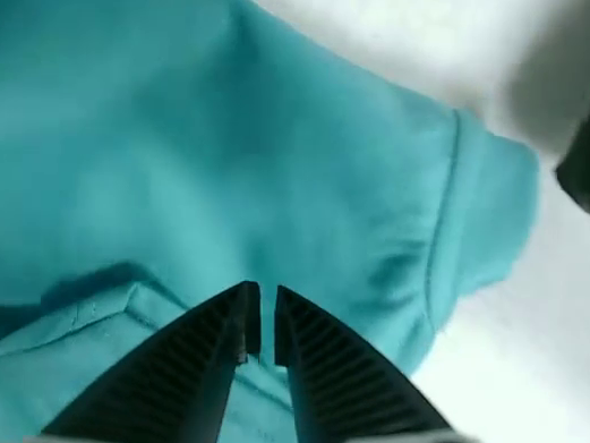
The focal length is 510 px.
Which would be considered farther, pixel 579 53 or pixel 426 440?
pixel 579 53

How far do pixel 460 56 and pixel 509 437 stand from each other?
14.7 cm

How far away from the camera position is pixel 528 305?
19.4cm

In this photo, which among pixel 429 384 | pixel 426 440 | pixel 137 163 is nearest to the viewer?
pixel 426 440

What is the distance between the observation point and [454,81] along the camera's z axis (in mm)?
173

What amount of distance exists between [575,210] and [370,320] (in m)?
0.083

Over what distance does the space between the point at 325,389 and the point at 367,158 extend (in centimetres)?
8.8

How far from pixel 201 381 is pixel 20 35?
0.125 meters

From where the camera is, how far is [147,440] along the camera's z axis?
81 mm

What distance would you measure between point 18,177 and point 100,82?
0.131 ft

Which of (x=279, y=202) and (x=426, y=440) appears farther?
(x=279, y=202)

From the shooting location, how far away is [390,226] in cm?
17.2

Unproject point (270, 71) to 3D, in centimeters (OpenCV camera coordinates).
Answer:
(-0.8, -4.6, 15.9)

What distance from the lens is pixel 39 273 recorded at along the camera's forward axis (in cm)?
16.9

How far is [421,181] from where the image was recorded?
0.168m

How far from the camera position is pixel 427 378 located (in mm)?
198

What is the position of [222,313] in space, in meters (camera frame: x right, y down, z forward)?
(-0.017, 0.022, 0.120)

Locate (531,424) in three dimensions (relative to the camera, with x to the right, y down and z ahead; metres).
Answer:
(0.092, 0.079, 0.207)

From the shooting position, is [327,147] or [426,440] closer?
[426,440]

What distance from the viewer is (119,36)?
15.8cm

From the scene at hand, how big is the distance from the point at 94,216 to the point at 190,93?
0.168 feet

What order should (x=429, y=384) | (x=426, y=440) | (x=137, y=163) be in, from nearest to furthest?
1. (x=426, y=440)
2. (x=137, y=163)
3. (x=429, y=384)

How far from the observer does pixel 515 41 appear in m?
0.172
